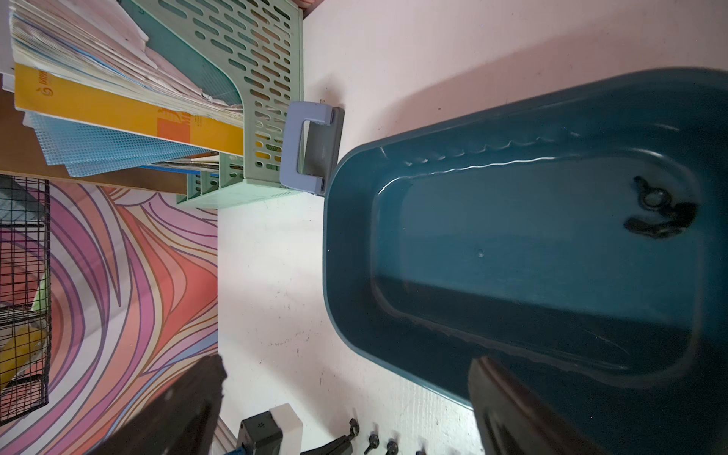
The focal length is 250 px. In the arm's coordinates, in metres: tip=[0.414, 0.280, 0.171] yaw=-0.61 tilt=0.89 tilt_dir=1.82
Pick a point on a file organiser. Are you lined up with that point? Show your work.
File organiser: at (268, 78)
Going straight down, the gripper lands at: (483, 304)
Error right in the image: about -0.246 m
Error up in the image: about 0.254 m
Image right, in the arm's axes = (cos(yaw), sin(yaw)) = (cos(-0.61), sin(-0.61)) = (0.820, -0.573)
Image up, in the arm's axes = (-sin(yaw), cos(yaw)) = (0.573, 0.820)
Move = error right * image right + error up * image up = -0.246 * (0.820, -0.573) + 0.254 * (0.573, 0.820) = (-0.056, 0.349) m
Target = tip + move = (0.414, 0.280) + (-0.056, 0.349) = (0.358, 0.629) m
Length of the move = sqrt((-0.056)^2 + 0.349^2) = 0.353 m
Lined up (within 0.02 m)? 0.353 >= 0.02, so no
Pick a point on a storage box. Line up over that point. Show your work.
Storage box: at (512, 243)
Going straight down, the gripper lands at: (483, 304)
Error right in the image: about 0.021 m
Error up in the image: about 0.047 m
Image right, in the arm's axes = (cos(yaw), sin(yaw)) = (cos(-0.61), sin(-0.61)) = (0.820, -0.573)
Image up, in the arm's axes = (-sin(yaw), cos(yaw)) = (0.573, 0.820)
Move = error right * image right + error up * image up = 0.021 * (0.820, -0.573) + 0.047 * (0.573, 0.820) = (0.044, 0.027) m
Target = tip + move = (0.414, 0.280) + (0.044, 0.027) = (0.458, 0.307) m
Length of the move = sqrt(0.044^2 + 0.027^2) = 0.052 m
Lined up before moving (within 0.02 m)? 0.052 >= 0.02, so no
